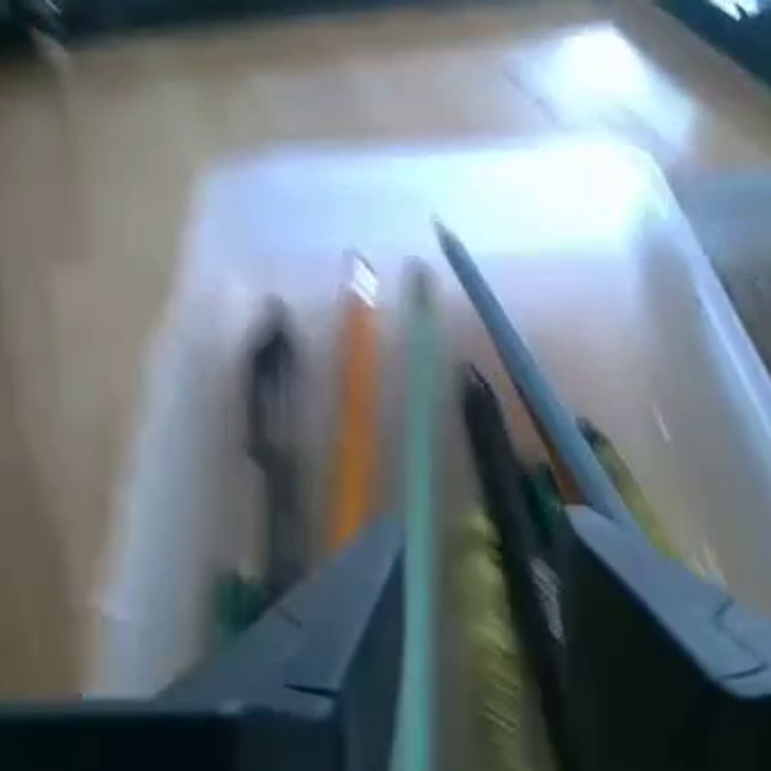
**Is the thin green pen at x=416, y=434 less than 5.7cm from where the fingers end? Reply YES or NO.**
NO

